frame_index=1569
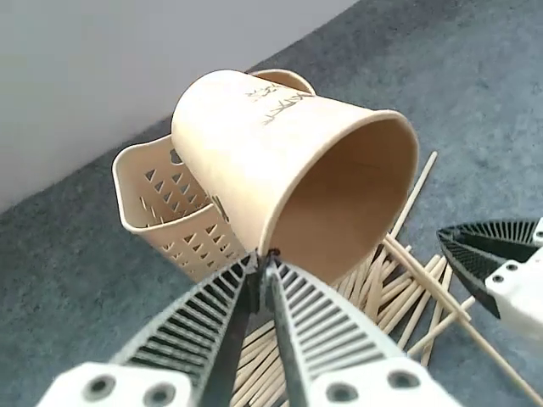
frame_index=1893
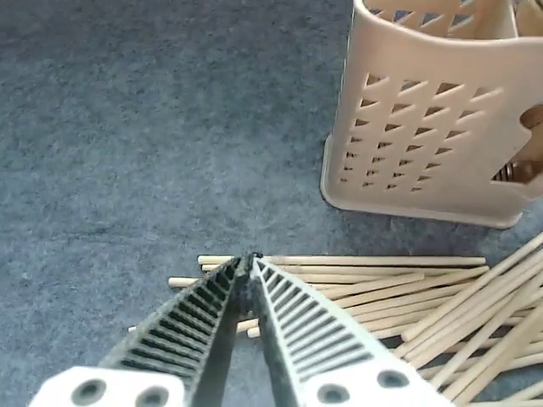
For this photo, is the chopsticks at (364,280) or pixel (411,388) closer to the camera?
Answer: pixel (411,388)
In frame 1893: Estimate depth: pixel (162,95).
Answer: 34.0 cm
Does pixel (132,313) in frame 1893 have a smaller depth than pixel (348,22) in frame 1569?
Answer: yes
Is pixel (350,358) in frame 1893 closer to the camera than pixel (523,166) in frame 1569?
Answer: yes
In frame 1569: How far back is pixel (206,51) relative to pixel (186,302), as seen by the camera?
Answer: 38.3 cm
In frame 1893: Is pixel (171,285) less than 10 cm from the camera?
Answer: no
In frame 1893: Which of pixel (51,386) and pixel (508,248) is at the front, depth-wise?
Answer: pixel (51,386)
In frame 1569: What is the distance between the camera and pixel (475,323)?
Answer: 31.4 cm
